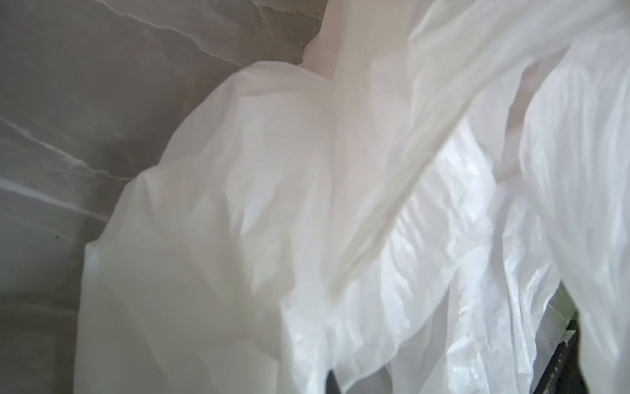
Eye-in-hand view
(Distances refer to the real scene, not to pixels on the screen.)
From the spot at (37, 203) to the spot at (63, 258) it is 2 cm.
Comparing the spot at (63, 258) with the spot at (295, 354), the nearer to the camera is the spot at (295, 354).
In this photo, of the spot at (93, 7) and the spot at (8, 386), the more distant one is the spot at (93, 7).
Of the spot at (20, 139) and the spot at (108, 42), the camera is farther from the spot at (108, 42).
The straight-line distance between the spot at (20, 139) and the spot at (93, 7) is 7 cm.
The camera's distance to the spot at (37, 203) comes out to 12 cm.
